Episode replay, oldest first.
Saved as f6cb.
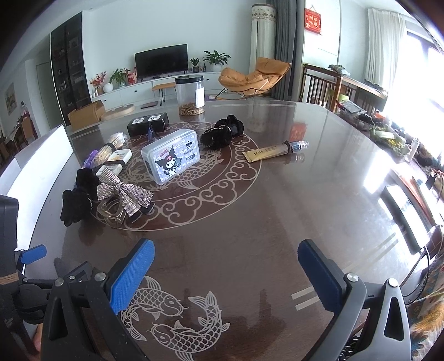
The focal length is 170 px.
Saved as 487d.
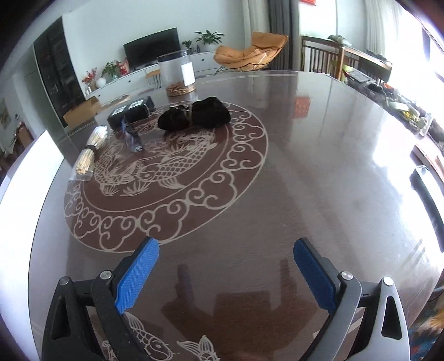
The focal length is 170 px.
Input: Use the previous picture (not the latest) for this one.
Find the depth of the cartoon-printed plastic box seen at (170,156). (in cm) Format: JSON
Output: {"answer_cm": 24.6}
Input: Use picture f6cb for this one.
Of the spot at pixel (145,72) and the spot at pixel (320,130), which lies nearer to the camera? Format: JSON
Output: {"answer": "spot at pixel (320,130)"}
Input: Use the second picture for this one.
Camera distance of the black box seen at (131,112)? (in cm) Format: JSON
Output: {"answer_cm": 30.1}
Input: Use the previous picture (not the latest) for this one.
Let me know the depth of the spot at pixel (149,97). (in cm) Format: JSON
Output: {"answer_cm": 233.5}
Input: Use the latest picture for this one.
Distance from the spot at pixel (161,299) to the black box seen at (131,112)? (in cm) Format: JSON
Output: {"answer_cm": 35.3}
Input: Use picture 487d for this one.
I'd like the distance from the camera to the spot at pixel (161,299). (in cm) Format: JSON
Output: {"answer_cm": 11.5}
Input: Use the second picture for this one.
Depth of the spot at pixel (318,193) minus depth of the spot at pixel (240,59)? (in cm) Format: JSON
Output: {"answer_cm": -126.3}
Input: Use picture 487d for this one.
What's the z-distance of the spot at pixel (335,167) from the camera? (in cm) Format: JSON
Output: {"answer_cm": 18.4}
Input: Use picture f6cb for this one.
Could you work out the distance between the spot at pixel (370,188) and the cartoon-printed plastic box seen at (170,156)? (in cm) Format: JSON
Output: {"answer_cm": 38.3}
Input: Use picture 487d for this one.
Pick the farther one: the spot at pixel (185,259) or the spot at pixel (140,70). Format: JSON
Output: {"answer": "spot at pixel (140,70)"}
